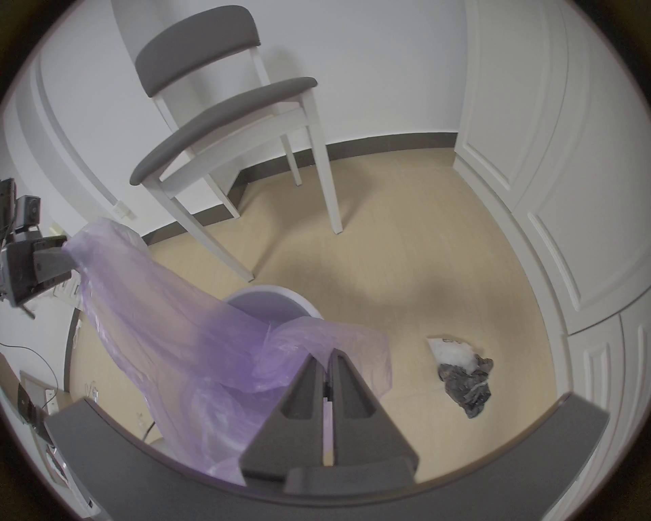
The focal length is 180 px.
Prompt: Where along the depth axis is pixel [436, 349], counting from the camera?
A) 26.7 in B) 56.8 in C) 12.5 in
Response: C)

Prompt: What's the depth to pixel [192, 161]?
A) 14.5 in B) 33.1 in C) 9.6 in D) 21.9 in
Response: C)

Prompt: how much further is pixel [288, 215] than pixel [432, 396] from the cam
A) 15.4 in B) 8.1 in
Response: A)

